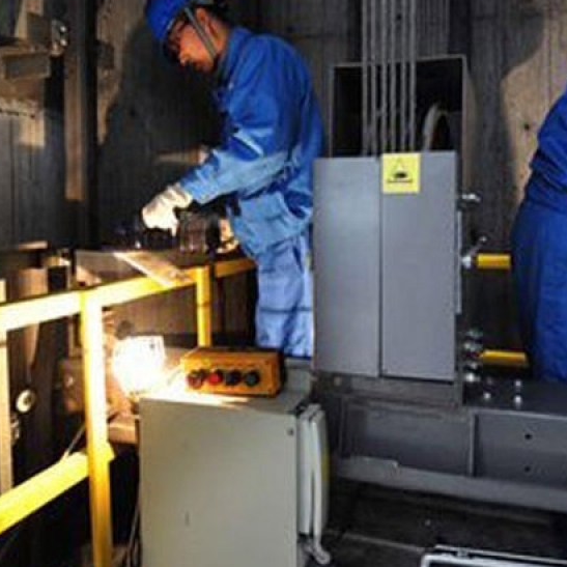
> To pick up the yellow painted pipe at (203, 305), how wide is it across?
0.04 m
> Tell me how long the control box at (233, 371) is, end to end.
0.23 m
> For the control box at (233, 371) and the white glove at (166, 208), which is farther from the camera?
the white glove
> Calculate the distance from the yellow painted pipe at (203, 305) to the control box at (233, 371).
0.49 m
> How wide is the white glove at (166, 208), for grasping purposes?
0.10 m
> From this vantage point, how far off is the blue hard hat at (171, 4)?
2.19 m
